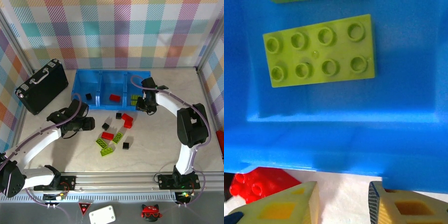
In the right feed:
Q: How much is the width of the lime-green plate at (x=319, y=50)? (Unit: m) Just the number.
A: 0.032
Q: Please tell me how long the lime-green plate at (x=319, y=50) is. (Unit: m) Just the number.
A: 0.063
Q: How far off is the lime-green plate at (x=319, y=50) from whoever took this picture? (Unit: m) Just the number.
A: 0.109
